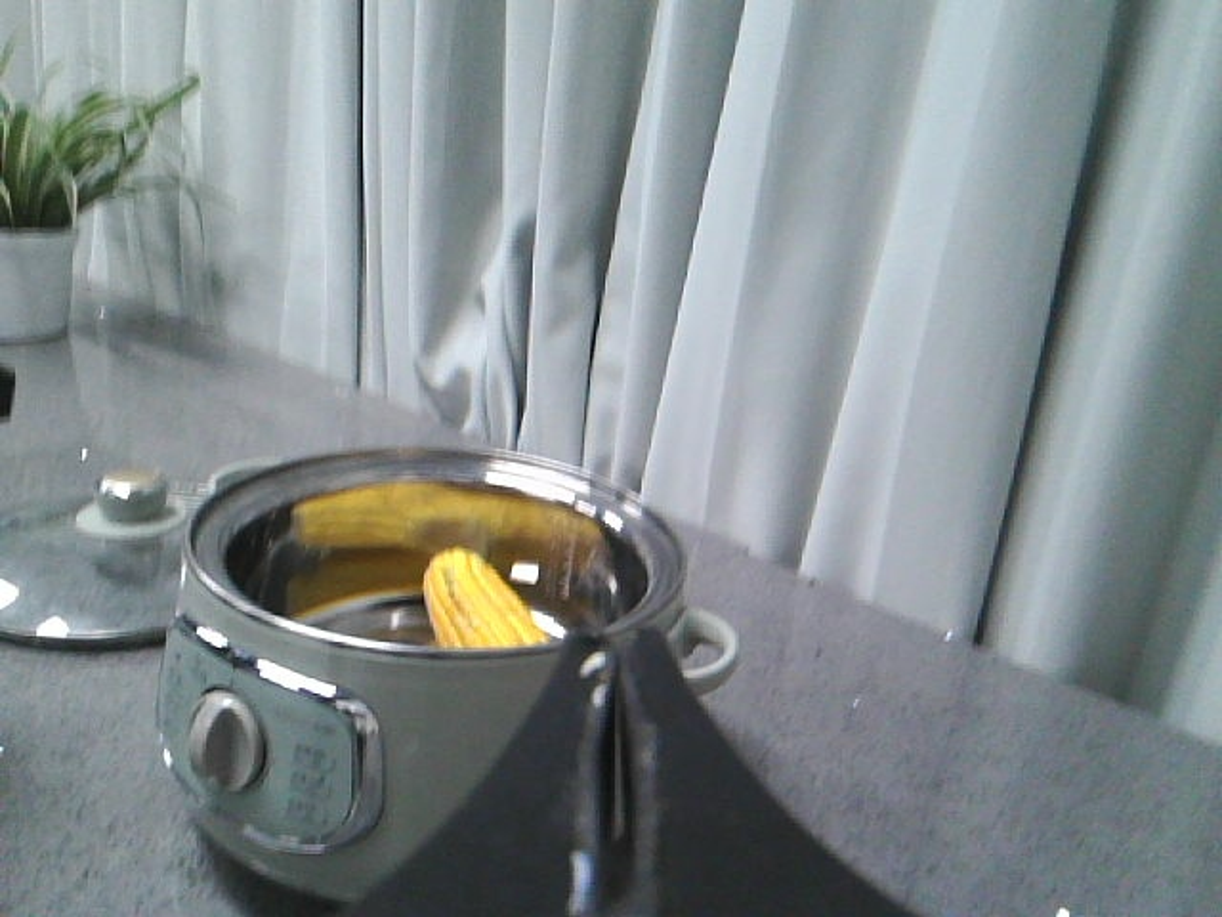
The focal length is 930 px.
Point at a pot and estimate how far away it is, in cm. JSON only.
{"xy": [329, 736], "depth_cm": 35.7}
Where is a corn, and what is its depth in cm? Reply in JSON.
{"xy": [478, 610], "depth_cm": 45.7}
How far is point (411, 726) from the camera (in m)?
0.356
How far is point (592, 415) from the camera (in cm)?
95.0
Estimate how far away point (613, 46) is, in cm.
86.9
